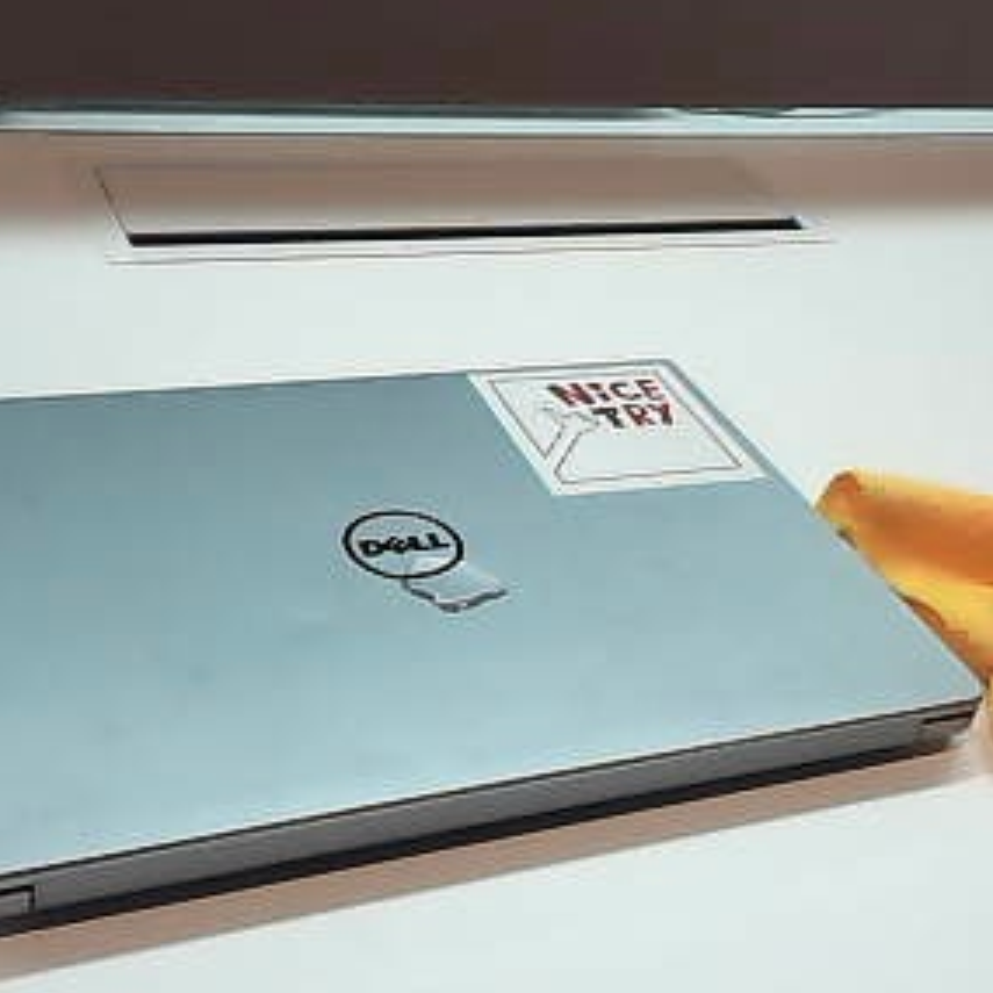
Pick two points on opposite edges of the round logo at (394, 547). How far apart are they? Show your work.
Actual size ≈ 4.0 cm
Edge pixels: (343, 547), (461, 547)
Size in pixels = 461 − 343 = 118 px
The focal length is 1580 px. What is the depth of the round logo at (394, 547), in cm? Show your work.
Distance = focal length × actual size ÷ size in pixels = 1580 × 4.0 ÷ 118 = 53.6 cm
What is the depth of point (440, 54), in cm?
87.2
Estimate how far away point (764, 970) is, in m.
0.421
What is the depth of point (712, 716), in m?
0.474
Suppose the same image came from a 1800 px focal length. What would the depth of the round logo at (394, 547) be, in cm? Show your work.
Distance = focal length × actual size ÷ size in pixels = 1800 × 4.0 ÷ 118 = 61.0 cm
